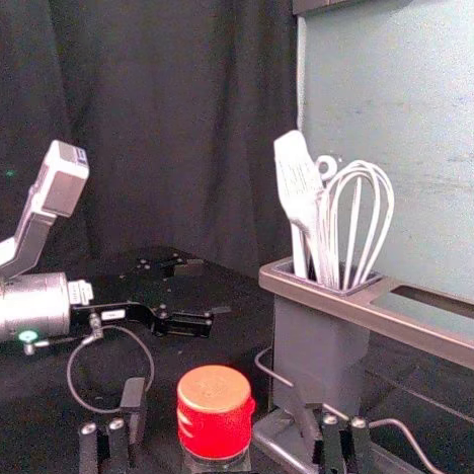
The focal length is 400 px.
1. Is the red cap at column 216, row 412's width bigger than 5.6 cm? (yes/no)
no
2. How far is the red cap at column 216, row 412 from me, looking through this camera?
Its depth is about 14.5 cm.
